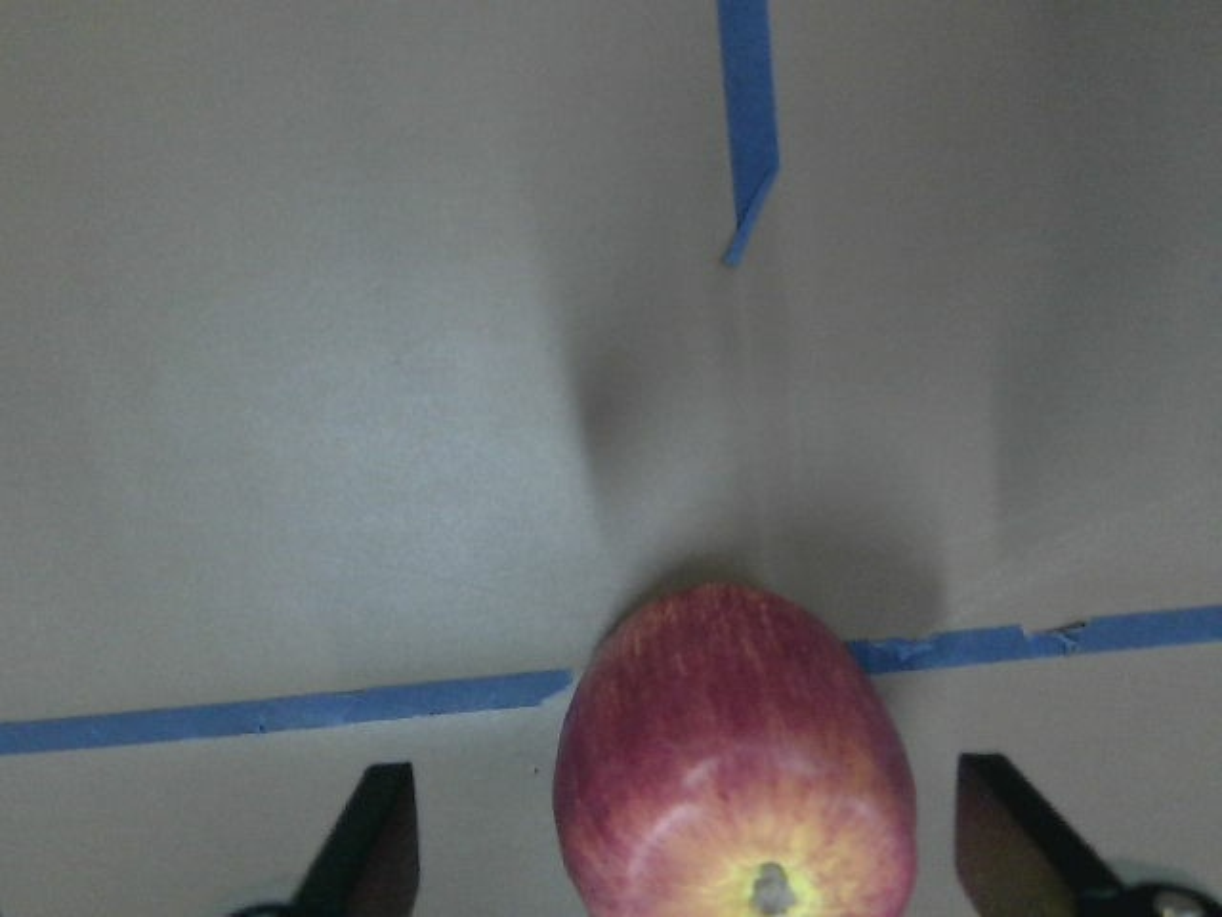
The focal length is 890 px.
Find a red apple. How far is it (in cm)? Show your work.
Position in the image: (736, 778)
Endpoints: (560, 750), (902, 750)
Size in pixels = 902 - 560 = 342 px
Real size ≈ 7.0 cm
Distance = focal length · real size / size in pixels = 890 · 7.0 / 342 = 18.2 cm
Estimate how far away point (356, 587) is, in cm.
21.7
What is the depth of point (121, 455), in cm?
21.0
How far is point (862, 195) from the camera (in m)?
0.184
